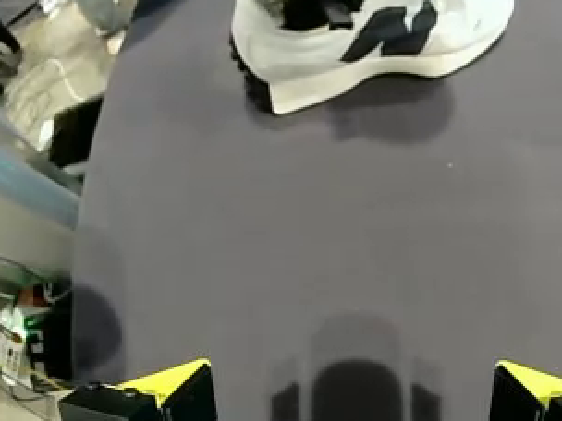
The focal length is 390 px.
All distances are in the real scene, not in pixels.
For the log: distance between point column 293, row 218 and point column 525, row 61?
29.5 centimeters.
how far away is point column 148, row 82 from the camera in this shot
41.3 centimeters.
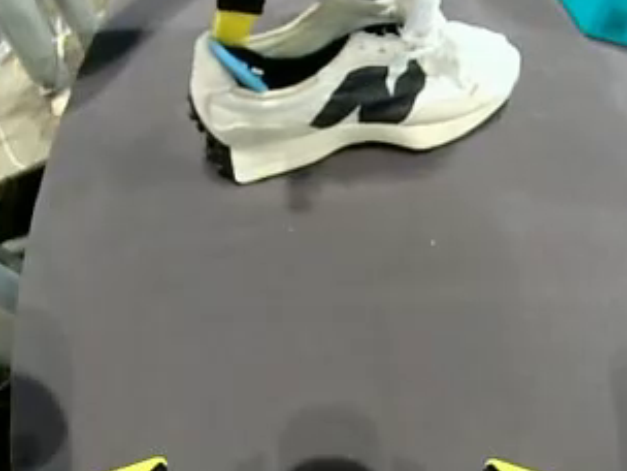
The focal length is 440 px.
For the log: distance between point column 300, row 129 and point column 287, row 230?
8.0 centimeters.
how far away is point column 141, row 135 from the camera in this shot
39.9 centimeters.
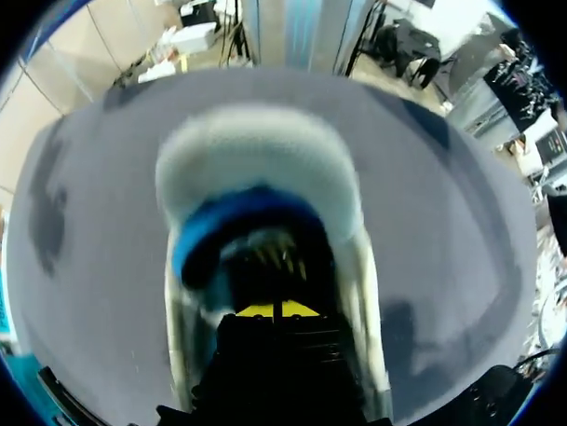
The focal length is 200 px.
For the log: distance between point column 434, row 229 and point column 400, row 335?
10.6 centimeters.
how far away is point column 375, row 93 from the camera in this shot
19.9 centimeters.
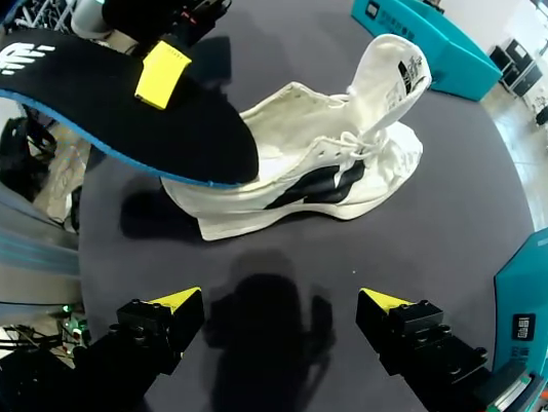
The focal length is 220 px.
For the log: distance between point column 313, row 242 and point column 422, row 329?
17.0 centimeters.
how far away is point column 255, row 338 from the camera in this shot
19.6 centimeters.
